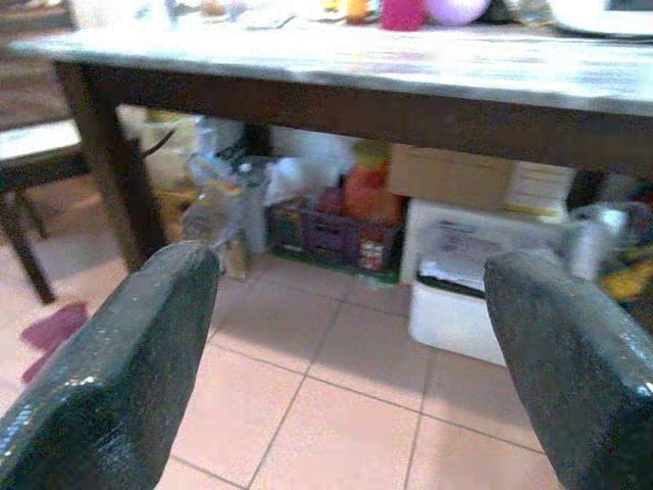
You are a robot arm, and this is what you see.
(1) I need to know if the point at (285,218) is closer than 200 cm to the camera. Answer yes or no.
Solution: yes
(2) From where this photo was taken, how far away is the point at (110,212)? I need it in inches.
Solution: Its depth is about 34.8 in.
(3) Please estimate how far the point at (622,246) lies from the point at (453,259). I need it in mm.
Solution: They're about 347 mm apart.
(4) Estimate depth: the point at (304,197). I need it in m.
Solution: About 1.259 m.
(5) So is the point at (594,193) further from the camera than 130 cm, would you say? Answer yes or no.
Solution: no
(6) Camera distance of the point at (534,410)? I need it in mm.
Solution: It's roughly 82 mm from the lens.
